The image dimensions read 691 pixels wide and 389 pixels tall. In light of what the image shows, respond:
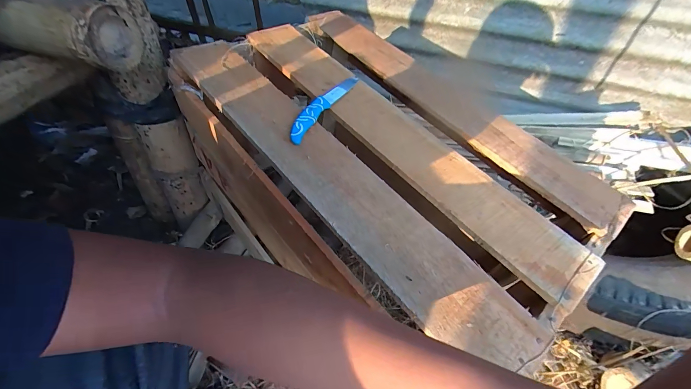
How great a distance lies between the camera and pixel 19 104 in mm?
404

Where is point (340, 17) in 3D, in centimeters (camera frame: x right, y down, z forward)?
(-1.0, -33.6, 60.2)

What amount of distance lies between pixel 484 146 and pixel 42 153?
1.14m

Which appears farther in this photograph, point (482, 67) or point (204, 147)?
point (482, 67)

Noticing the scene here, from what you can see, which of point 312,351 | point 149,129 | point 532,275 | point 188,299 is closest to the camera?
point 312,351

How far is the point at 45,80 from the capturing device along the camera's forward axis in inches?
16.47

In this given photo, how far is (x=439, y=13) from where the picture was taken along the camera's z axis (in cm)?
82.6

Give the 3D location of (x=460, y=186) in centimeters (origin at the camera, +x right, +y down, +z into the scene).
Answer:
(13.8, -0.9, 37.9)

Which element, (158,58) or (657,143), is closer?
(158,58)

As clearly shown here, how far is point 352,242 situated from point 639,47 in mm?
894

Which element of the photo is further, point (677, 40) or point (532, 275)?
point (677, 40)

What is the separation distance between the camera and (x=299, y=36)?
0.53 meters

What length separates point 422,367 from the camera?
0.524 ft

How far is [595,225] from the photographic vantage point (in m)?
0.36

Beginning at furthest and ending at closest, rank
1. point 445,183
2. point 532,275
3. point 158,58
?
point 158,58
point 445,183
point 532,275

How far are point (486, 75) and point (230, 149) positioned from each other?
29.56 inches

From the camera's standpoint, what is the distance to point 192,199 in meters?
0.68

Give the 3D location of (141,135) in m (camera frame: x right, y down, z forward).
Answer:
(-0.355, -0.103, 0.550)

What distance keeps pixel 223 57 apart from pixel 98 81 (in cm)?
21.3

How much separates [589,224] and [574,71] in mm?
641

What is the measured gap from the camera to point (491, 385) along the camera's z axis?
0.486 ft

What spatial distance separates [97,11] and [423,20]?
0.75m

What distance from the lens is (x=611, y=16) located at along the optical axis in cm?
73.5
